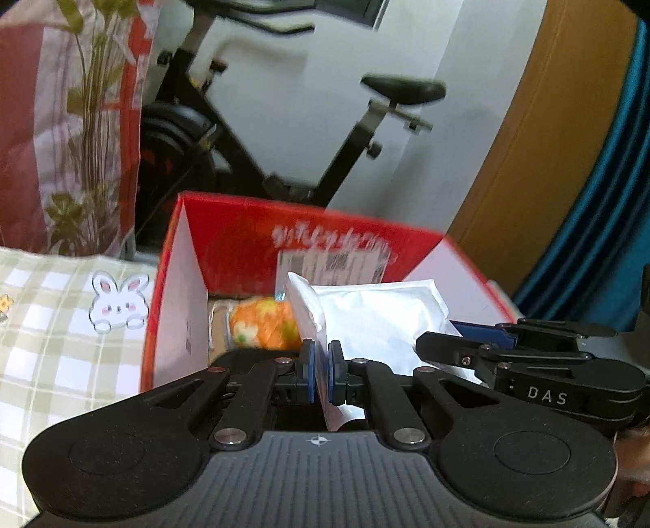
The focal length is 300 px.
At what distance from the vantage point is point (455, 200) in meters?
0.77

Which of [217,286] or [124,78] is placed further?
[124,78]

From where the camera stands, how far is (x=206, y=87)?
728mm

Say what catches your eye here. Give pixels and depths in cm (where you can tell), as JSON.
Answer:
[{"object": "plant", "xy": [92, 134], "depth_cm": 46.8}, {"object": "white rabbit", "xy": [119, 303], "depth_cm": 28.4}, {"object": "brown wooden panel", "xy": [540, 134], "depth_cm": 49.9}, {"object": "blue curtain", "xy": [609, 211]}, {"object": "white wall", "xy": [406, 49], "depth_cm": 88.1}]

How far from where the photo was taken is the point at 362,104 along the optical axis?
102.4 centimetres

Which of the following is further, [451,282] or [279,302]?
[451,282]

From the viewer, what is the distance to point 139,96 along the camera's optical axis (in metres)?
0.59

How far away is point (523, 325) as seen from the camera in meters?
0.19

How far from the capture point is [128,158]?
2.154 ft

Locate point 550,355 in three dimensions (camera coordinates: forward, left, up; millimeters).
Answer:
(126, -126, -44)

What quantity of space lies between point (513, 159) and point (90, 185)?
3.171 feet

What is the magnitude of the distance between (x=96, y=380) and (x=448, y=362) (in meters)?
0.29

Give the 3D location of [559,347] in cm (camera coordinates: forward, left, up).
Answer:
(15.5, -16.4, -5.0)

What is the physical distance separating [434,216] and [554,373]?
2.690ft

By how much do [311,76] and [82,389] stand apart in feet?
3.73

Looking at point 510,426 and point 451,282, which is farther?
point 451,282

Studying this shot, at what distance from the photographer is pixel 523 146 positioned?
0.52 m

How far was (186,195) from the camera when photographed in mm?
249
